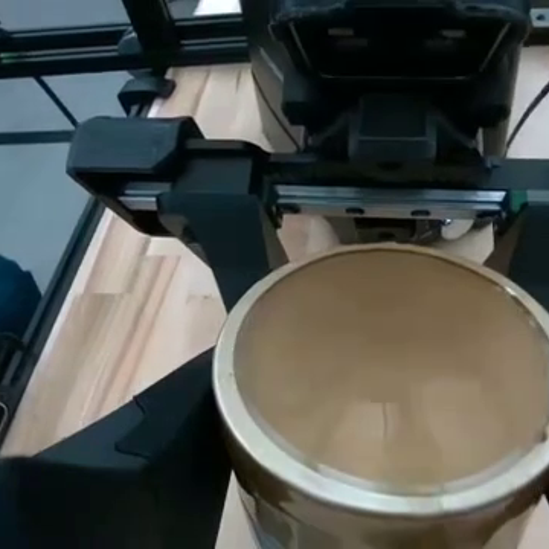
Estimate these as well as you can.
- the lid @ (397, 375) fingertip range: 23 mm
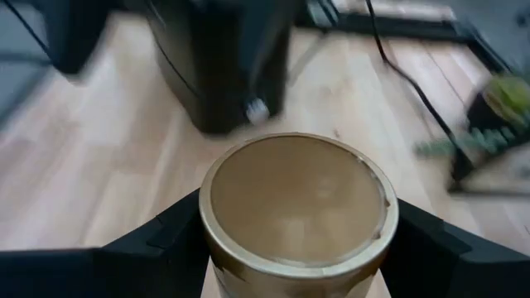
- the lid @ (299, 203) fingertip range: 20 mm
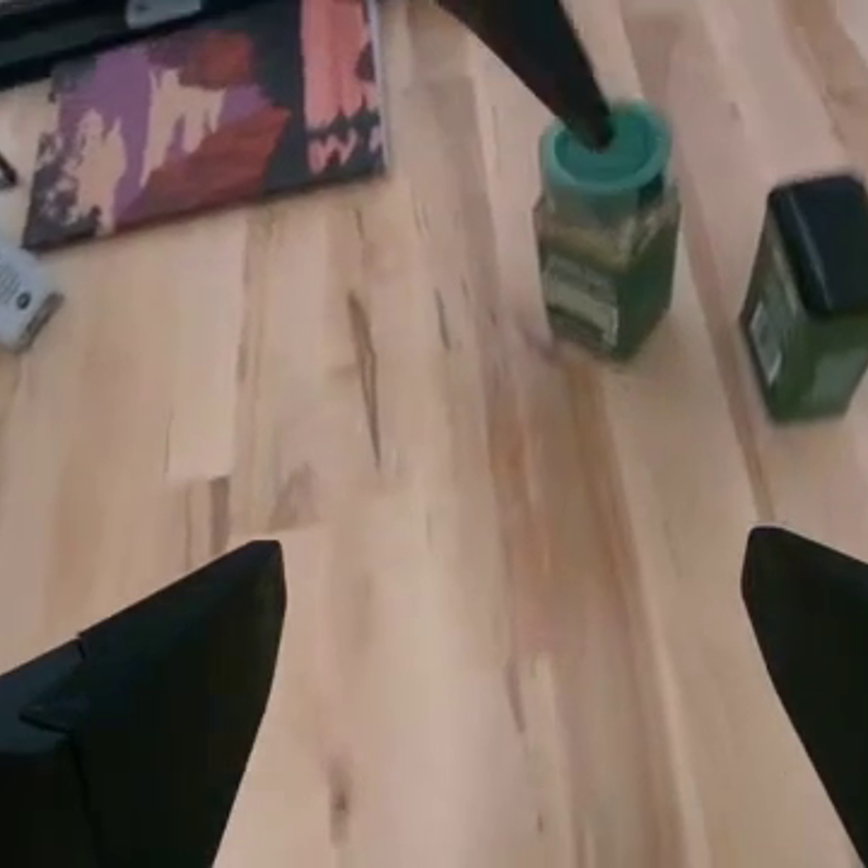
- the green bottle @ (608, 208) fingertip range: 184 mm
